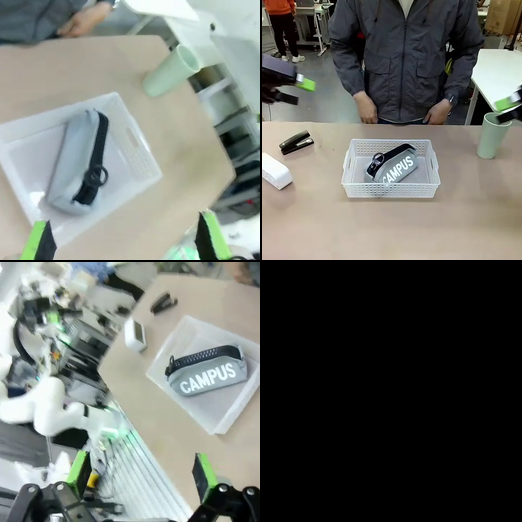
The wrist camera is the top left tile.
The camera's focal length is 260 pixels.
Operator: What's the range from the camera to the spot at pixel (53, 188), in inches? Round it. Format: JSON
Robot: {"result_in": 18}
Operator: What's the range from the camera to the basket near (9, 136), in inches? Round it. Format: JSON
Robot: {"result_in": 17}
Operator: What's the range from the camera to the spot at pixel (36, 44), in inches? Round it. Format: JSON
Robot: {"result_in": 23}
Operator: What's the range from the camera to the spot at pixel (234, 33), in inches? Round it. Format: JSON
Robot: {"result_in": 129}
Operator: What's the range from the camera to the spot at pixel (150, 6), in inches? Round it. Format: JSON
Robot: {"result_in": 44}
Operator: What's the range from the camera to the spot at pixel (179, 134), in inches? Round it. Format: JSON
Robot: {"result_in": 32}
